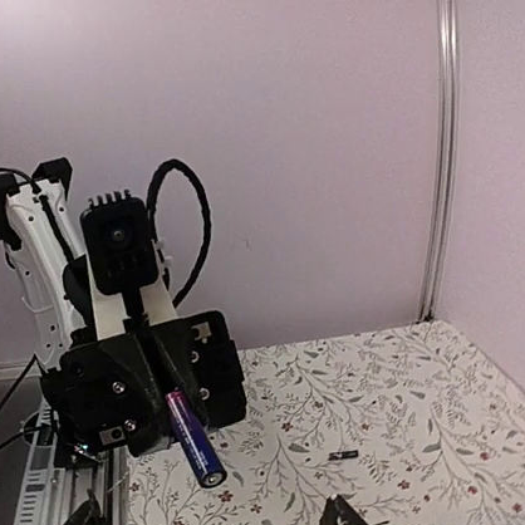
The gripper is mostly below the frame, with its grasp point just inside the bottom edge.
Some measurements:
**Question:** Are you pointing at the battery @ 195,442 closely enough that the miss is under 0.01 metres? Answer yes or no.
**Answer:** no

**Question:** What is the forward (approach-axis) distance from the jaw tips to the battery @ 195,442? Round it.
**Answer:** 2 inches

